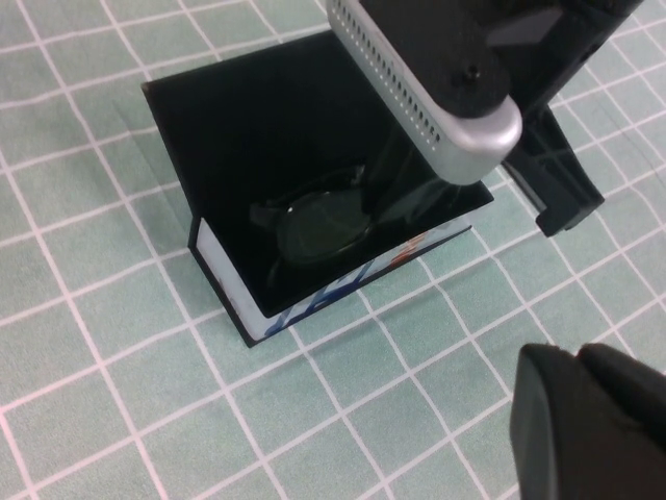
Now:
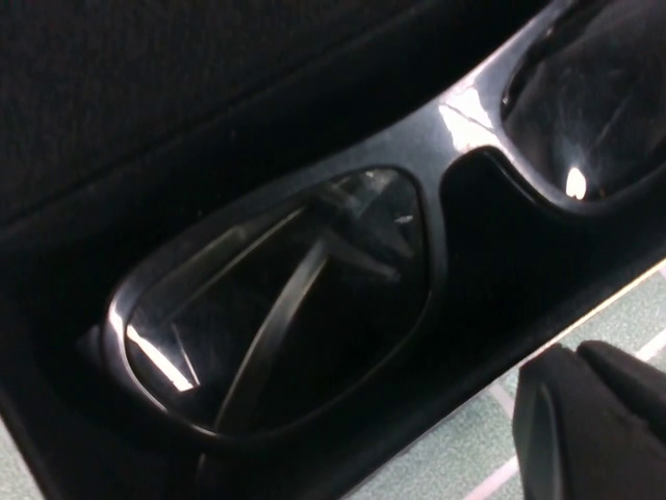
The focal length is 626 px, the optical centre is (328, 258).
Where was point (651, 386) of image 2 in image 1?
on the gripper
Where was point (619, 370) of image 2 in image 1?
on the gripper
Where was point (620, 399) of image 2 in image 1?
on the gripper
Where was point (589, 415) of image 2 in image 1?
on the gripper
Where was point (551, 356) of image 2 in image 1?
on the gripper
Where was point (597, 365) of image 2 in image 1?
on the gripper
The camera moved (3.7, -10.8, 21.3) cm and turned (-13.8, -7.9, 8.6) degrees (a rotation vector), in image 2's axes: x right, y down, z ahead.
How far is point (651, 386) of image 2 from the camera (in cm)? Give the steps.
In image 1: it moves with the camera, so can't triangulate
Estimated depth ≈ 9.3 cm
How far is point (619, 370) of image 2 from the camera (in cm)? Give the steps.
In image 1: it moves with the camera, so can't triangulate
Estimated depth ≈ 9.8 cm
